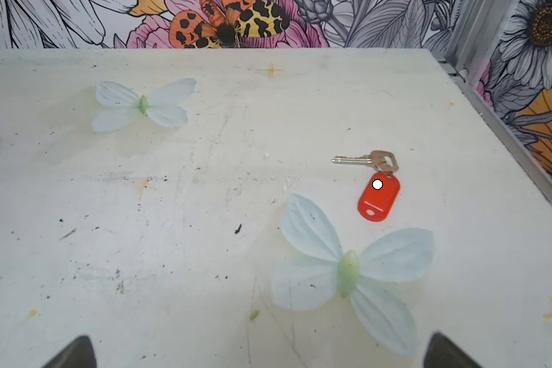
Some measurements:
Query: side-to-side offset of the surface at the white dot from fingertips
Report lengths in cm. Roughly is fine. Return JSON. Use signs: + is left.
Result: {"left_cm": -9}
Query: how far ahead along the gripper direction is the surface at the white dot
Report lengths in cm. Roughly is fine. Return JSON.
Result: {"estimate_cm": 16}
